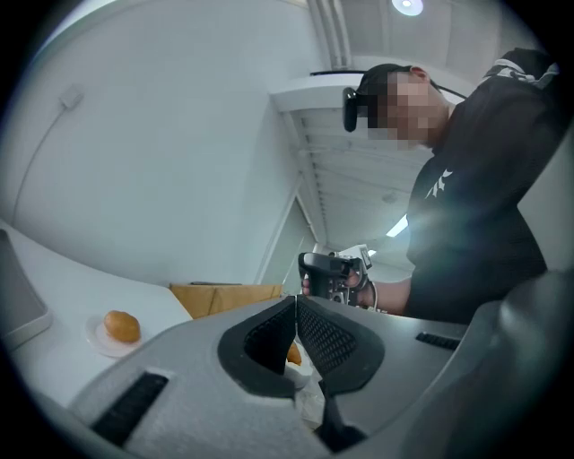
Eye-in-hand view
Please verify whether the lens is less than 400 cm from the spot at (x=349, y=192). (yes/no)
yes
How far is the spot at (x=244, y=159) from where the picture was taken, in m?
0.962
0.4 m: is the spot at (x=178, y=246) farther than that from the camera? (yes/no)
yes
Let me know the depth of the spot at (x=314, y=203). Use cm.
238.0
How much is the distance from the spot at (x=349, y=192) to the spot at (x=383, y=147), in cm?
89.9
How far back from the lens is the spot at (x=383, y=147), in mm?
1146
